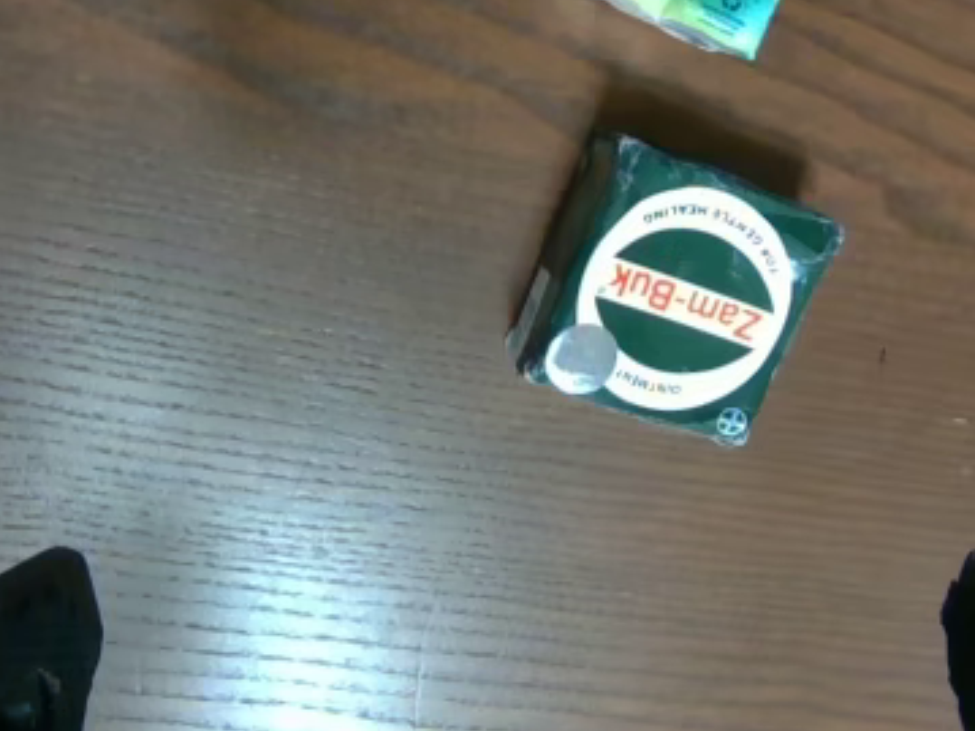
- L/R offset from the gripper to the green pack at (685,259): Right 4.1 cm.
- jaw tips to the green pack at (685,259) forward along the gripper's axis: 12.0 cm.
